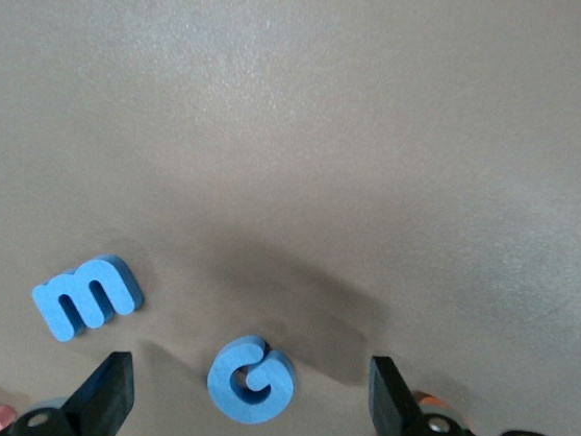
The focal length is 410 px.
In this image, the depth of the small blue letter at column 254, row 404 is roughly 152 millimetres.
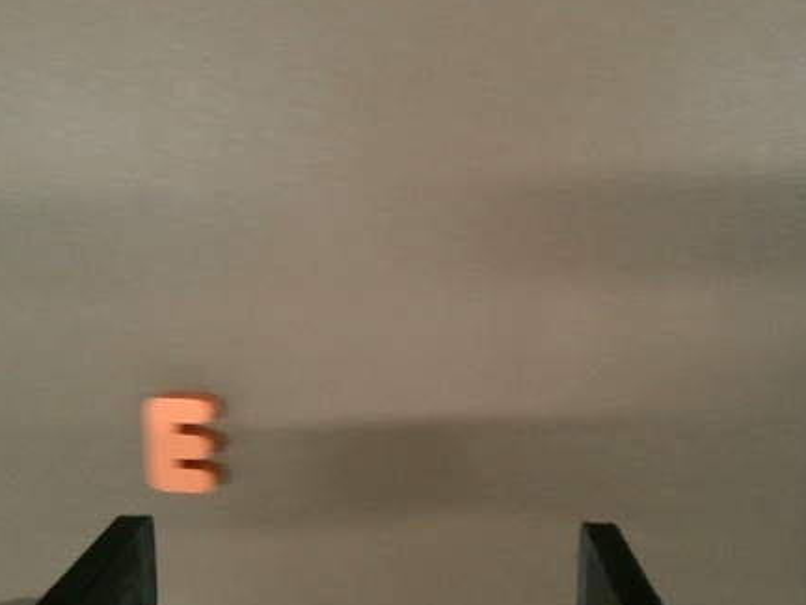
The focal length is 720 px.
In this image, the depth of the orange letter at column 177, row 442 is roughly 229 millimetres.
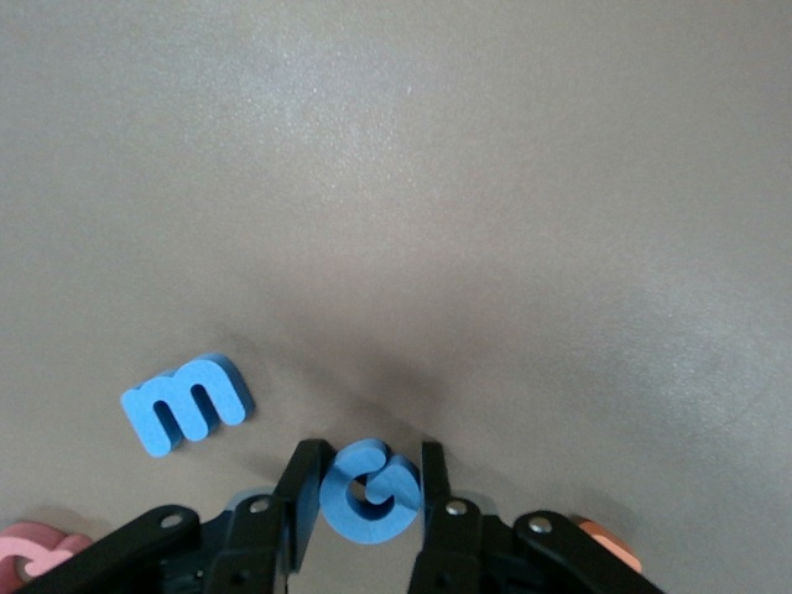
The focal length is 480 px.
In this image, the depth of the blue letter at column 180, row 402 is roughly 151 millimetres.
